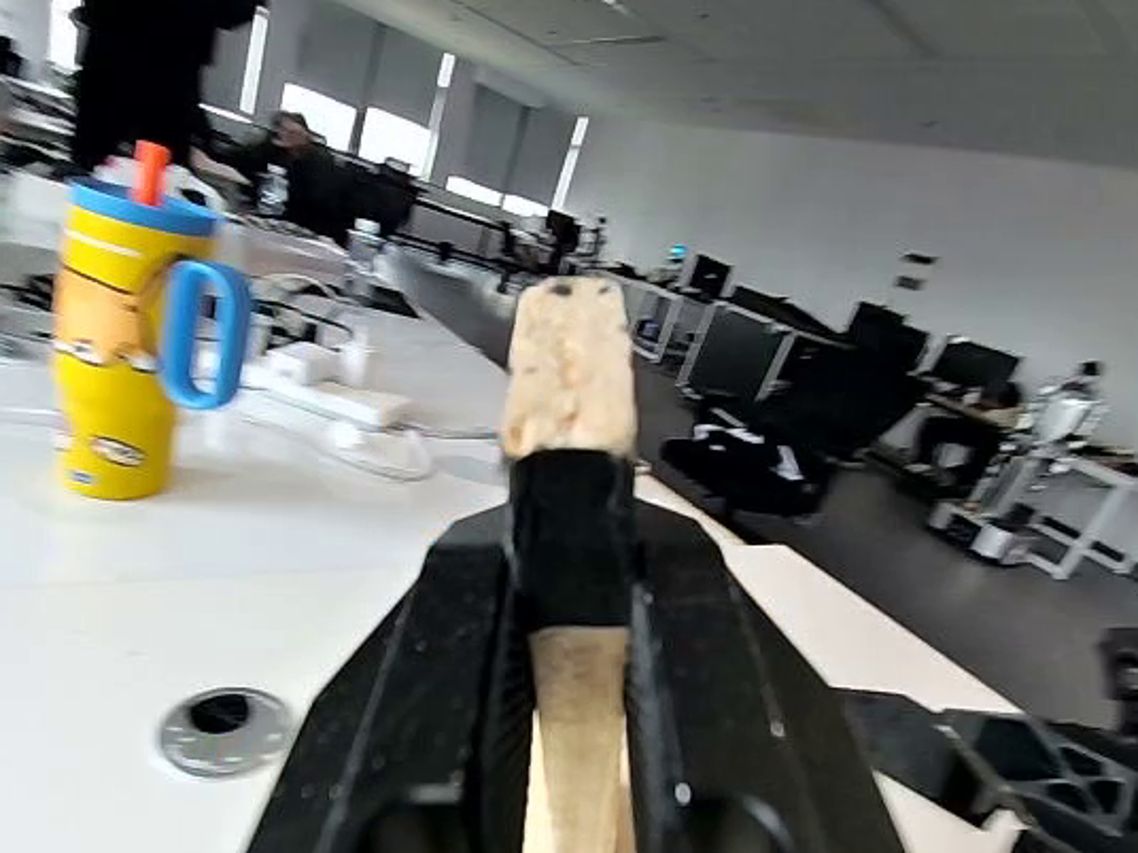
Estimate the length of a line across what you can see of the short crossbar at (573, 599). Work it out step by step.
Real span ~ 1.2 cm
Opposite edges: (519, 599), (629, 599)
Span in the image = 629 - 519 = 110 px
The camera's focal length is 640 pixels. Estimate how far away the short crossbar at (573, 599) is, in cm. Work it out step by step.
Depth = focal length * real span / span in the image = 640 * 1.2 / 110 = 7.0 cm
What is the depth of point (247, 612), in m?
0.400
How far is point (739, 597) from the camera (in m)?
0.068
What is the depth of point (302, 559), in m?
0.468
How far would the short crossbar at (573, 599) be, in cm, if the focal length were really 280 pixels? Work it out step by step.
Depth = focal length * real span / span in the image = 280 * 1.2 / 110 = 3.1 cm
